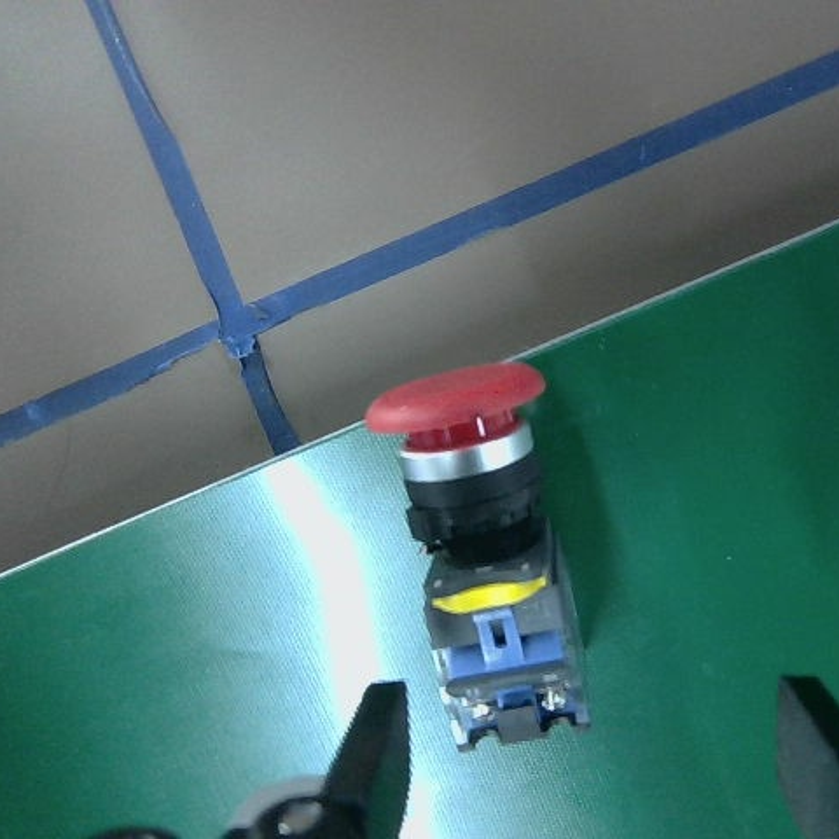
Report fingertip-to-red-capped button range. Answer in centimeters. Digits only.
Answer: 6.8
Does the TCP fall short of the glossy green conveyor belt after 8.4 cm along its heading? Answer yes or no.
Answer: no
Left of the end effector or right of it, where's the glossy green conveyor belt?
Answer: right
